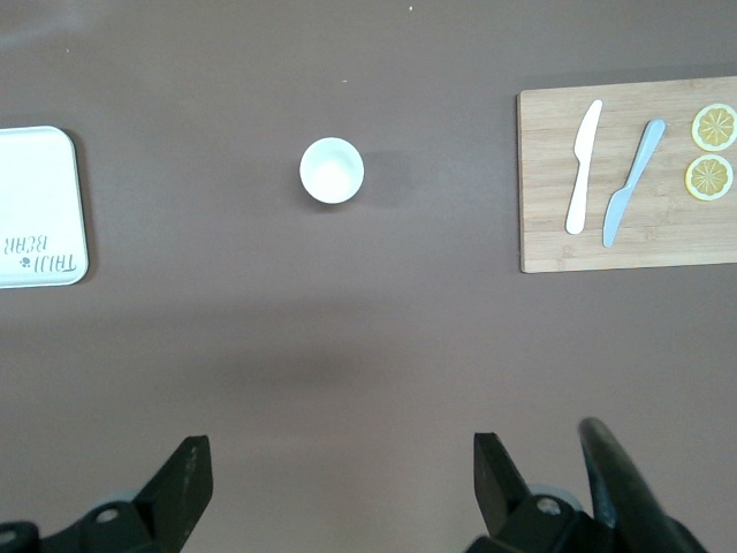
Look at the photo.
Find the depth of the cream tray seen at [36, 186]. Roughly is fine. Reply in plain English. Answer: The distance between the lens and the cream tray seen at [36, 186] is 62 cm.
How far apart are the cream tray seen at [36, 186] and the wooden cutting board seen at [541, 186] in real space, point to point? Roughly is fine. Reply in plain English. Answer: A string stretched from the cream tray seen at [36, 186] to the wooden cutting board seen at [541, 186] would measure 70 cm.
What's the distance from my viewpoint to the surface at [536, 216]? Roughly is fine. Reply in plain English. Answer: The depth of the surface at [536, 216] is 59 cm.
I'm wondering how far the surface at [105, 63] is from the surface at [438, 515]. Roughly is fine. Reply in plain English. Answer: The Euclidean distance from the surface at [438, 515] to the surface at [105, 63] measures 79 cm.
How far from the camera would you say the surface at [142, 474] is? Roughly is fine. Reply in plain English. Answer: Judging by eye, the surface at [142, 474] is 66 cm from the camera.
Find the depth of the wooden cutting board seen at [541, 186]. Roughly is fine. Reply in plain English. Answer: The depth of the wooden cutting board seen at [541, 186] is 58 cm.
